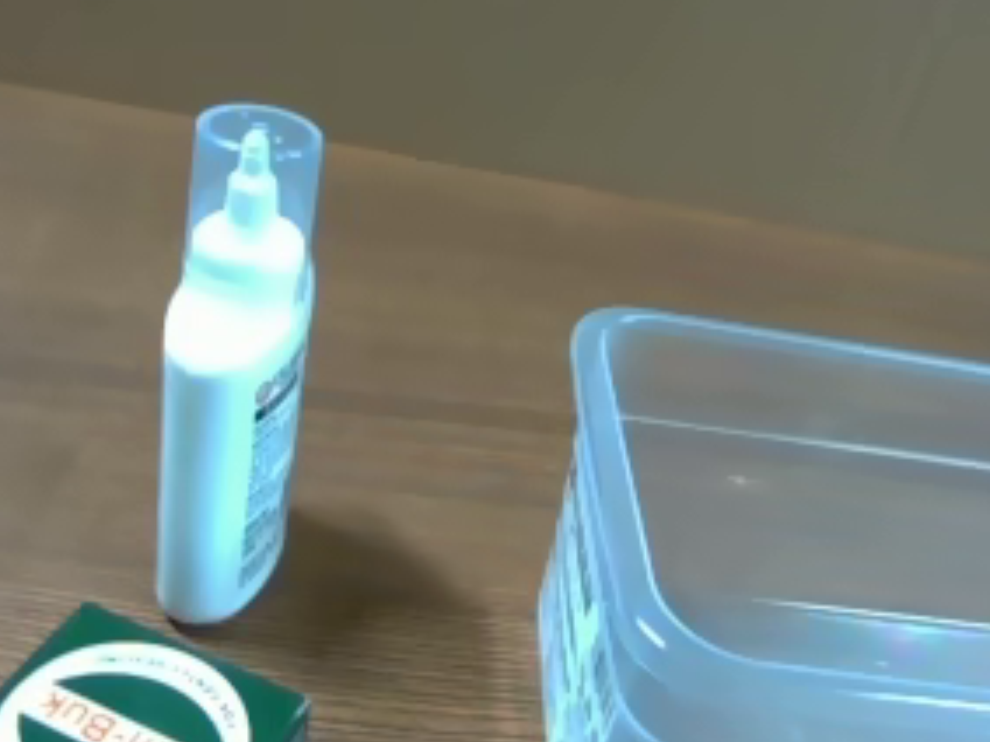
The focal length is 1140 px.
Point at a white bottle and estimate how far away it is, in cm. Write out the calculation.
Pixel: (236, 323)
Edge pixels: (165, 358), (301, 372)
Span in the image = √((301 − 165)² + (372 − 358)²) = 137 px
Actual span ≈ 3.3 cm
Depth = focal length × actual span / span in the image = 1140 × 3.3 / 137 = 27.5 cm
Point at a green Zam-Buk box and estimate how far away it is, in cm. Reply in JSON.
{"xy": [134, 733], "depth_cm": 25.2}
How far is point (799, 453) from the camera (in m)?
0.334
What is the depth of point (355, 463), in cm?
38.6
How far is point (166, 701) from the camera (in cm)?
26.1
